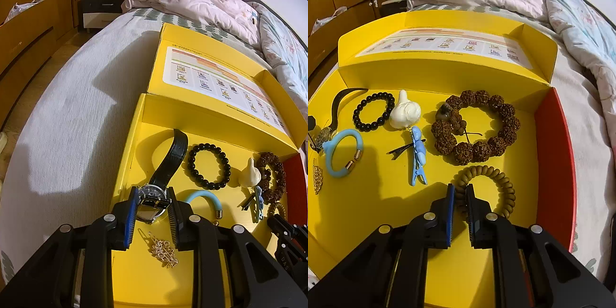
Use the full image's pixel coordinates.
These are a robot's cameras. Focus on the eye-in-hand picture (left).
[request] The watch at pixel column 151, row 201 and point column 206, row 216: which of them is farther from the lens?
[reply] Point column 206, row 216
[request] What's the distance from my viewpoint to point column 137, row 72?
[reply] 22.0 centimeters
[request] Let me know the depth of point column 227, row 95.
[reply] 19.6 centimeters
